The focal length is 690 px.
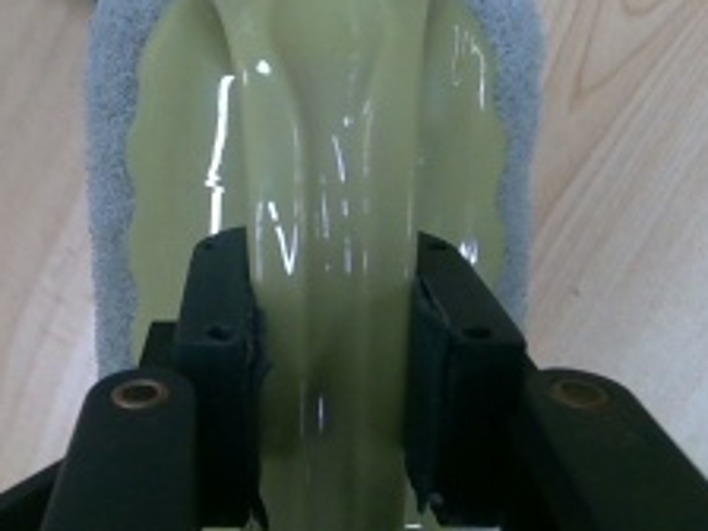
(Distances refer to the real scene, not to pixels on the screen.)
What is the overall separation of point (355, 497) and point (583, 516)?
3.5 centimetres

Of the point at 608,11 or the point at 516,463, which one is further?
the point at 608,11

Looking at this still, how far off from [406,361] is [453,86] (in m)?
0.04

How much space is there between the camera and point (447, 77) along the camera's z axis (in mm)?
103

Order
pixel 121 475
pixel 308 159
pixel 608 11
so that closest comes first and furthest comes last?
1. pixel 121 475
2. pixel 308 159
3. pixel 608 11

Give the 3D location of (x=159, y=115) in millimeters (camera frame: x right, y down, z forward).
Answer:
(-28, -22, 97)

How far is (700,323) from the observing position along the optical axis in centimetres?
22.8

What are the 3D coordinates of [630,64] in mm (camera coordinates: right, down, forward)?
(83, -61, 221)

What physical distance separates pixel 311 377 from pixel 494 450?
0.91 inches

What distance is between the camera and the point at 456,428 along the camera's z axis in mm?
81

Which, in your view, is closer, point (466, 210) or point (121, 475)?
point (121, 475)

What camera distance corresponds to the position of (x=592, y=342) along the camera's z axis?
0.23 m

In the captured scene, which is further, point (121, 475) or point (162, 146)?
point (162, 146)

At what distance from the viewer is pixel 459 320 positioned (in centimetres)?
8.2

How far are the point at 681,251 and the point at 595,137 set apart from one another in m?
0.04

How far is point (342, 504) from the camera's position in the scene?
9.0 cm

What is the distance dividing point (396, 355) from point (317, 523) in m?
0.02

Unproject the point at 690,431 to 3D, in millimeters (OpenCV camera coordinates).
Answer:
(103, 51, 232)

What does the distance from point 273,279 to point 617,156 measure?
169mm

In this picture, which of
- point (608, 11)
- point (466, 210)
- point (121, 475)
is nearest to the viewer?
point (121, 475)

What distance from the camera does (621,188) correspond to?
22.5 centimetres

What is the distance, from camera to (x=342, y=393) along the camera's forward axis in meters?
0.09

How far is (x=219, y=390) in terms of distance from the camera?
0.248ft
